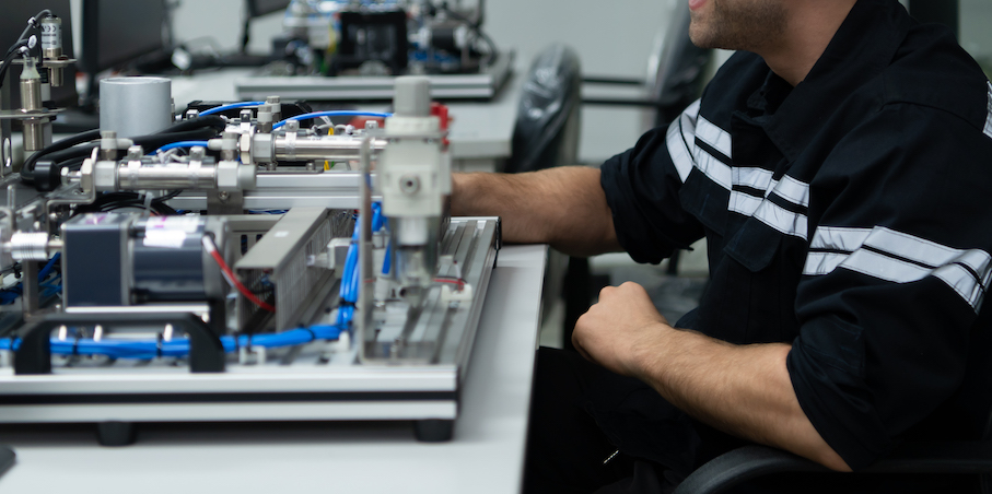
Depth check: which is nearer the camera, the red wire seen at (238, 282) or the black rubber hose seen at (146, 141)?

red wire

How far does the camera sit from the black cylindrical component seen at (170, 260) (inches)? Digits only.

40.5

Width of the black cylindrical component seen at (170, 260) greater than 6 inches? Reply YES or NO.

NO

